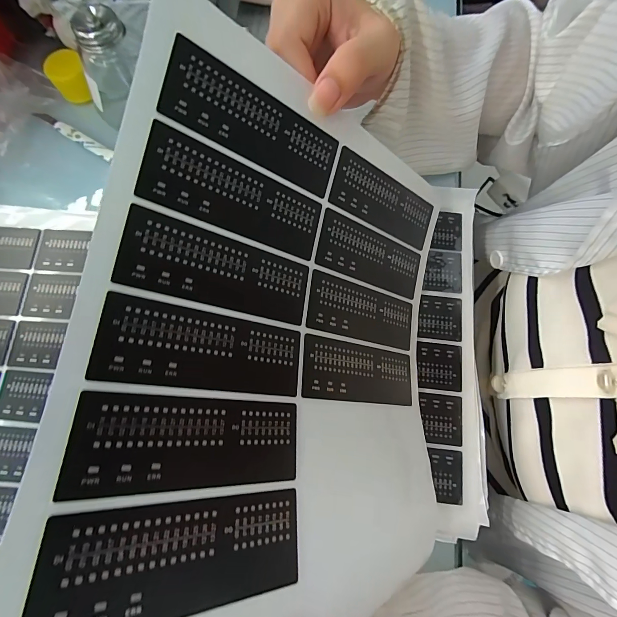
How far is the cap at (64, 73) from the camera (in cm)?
32.2
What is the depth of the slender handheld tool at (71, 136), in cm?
32.0
